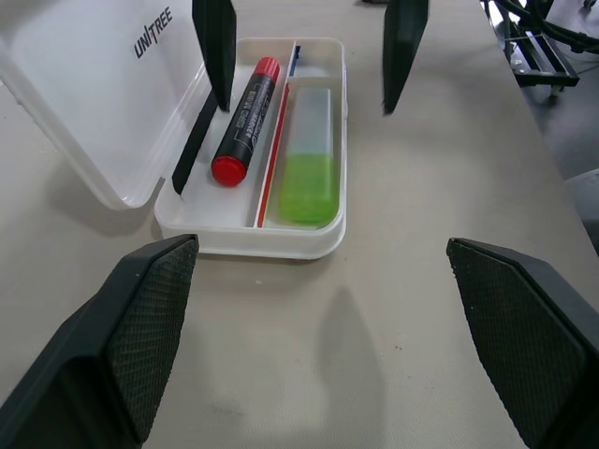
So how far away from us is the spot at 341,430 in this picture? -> 10.7 cm.
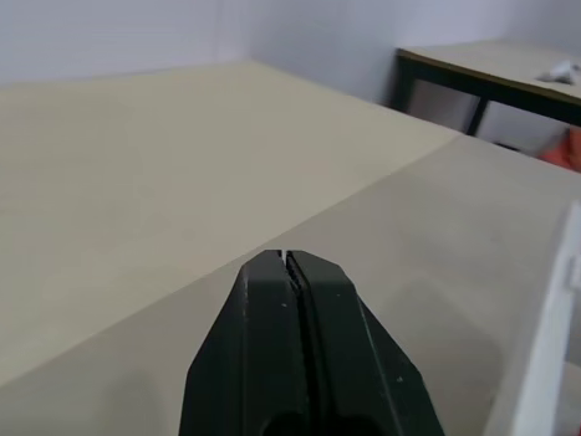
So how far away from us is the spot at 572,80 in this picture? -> 104.3 cm.
